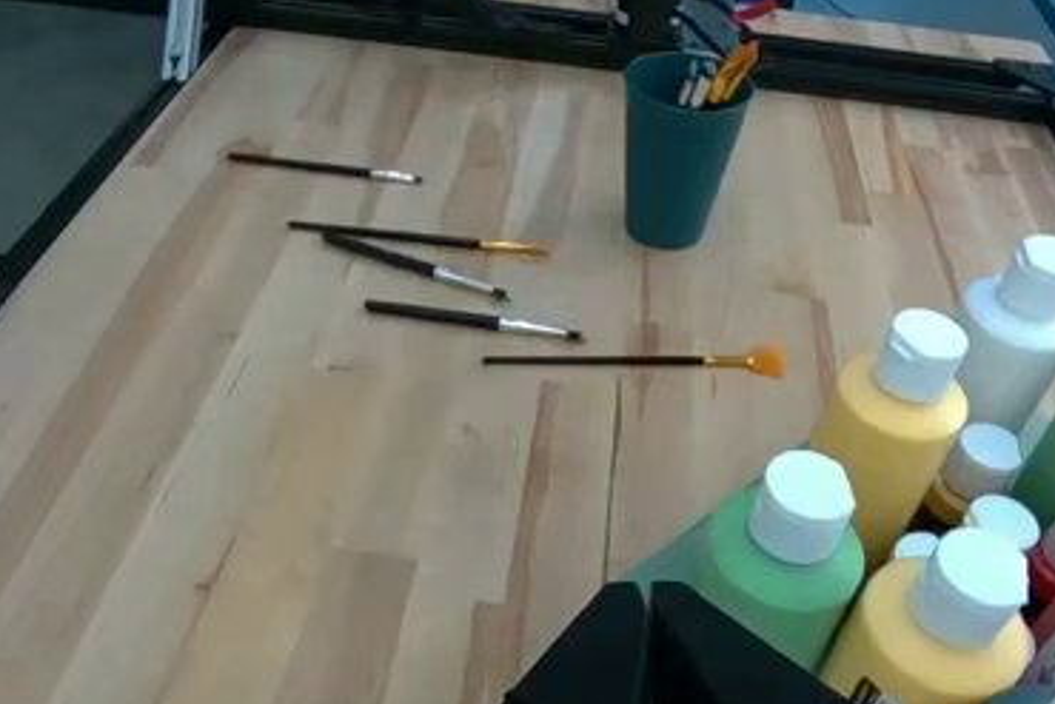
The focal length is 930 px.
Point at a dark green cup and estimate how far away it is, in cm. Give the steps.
Pixel: (680, 138)
Endpoints: (688, 55), (688, 246)
Apparent span = 246 - 55 = 191 px
Real span ≈ 11.9 cm
Depth = focal length · real span / apparent span = 930 · 11.9 / 191 = 57.9 cm
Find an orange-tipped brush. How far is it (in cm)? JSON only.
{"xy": [762, 360], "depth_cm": 55.8}
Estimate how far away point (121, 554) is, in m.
0.425
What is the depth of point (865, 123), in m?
0.779
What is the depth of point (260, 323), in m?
0.541
